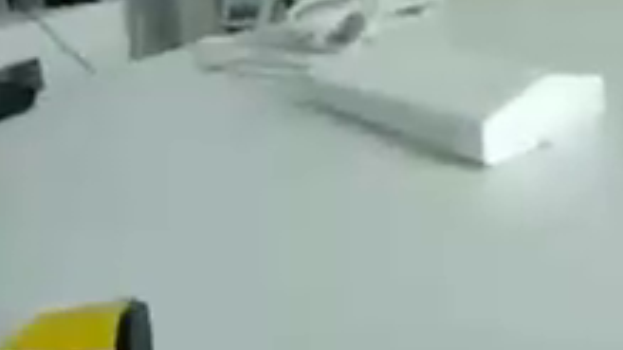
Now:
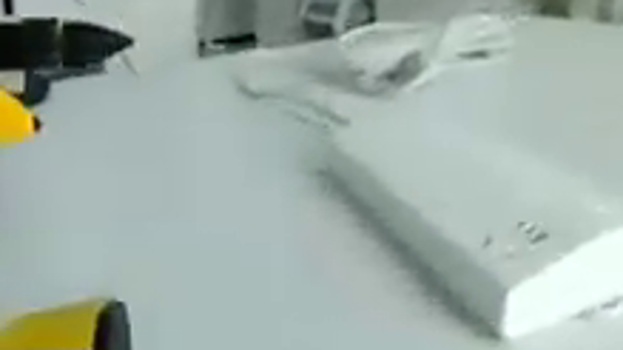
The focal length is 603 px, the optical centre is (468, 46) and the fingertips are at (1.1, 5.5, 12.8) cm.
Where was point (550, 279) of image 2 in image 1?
[512, 115]
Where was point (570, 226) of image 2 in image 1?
[519, 81]
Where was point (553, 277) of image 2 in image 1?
[513, 113]
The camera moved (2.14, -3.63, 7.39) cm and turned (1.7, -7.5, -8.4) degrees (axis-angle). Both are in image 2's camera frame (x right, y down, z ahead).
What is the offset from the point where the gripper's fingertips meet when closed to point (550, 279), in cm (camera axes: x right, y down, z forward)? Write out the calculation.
Same point in image 1: (512, 115)
Lens distortion: too large to triangulate
Depth ≈ 20.1 cm
Right of the camera ≈ 2.9 cm
Down from the camera ≈ 8.2 cm
From the fingertips = (right, down, depth) - fingertips = (2.9, 8.2, 20.1) - (1.1, 5.5, 12.8) = (1.8, 2.7, 7.3) cm
Between the fingers? no
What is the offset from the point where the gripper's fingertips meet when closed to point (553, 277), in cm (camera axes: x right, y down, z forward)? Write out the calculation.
Same point in image 1: (513, 113)
Lens distortion: too large to triangulate
Depth ≈ 20.1 cm
Right of the camera ≈ 3.0 cm
Down from the camera ≈ 8.2 cm
From the fingertips = (right, down, depth) - fingertips = (3.0, 8.2, 20.1) - (1.1, 5.5, 12.8) = (1.9, 2.7, 7.3) cm
Between the fingers? no
